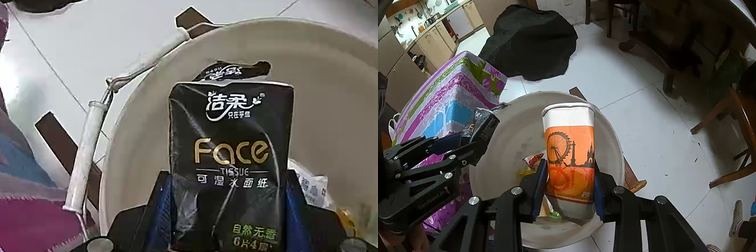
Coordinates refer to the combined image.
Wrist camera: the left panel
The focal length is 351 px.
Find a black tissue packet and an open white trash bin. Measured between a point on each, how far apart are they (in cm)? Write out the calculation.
Black tissue packet: pixel (231, 158), depth ~ 10.9 cm
Open white trash bin: pixel (371, 67), depth ~ 24.6 cm
Offset in the image plane ~ 11.3 cm
Depth offset = 24.6 - 10.9 = 13.7 cm
Total distance = sqrt(offset in the image plane**2 + depth offset**2) = sqrt(11.3**2 + 13.7**2) = 17.8 cm
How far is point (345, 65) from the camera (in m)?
0.26
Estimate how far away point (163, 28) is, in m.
0.83
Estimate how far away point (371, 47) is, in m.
0.24
